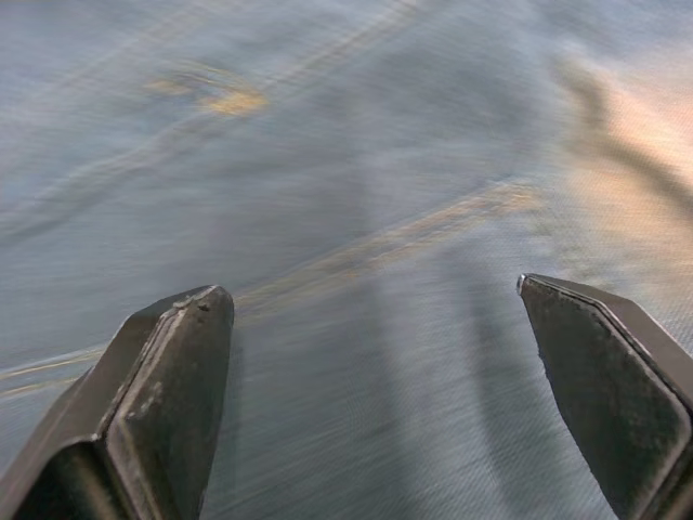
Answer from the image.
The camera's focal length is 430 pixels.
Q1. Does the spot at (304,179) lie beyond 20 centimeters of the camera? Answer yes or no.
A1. No

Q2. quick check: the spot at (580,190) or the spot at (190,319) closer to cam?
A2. The spot at (190,319)

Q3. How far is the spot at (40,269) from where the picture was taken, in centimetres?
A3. 15.1 centimeters

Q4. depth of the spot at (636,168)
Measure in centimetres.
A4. 14.4 centimeters

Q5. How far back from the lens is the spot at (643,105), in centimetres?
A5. 15.6 centimeters

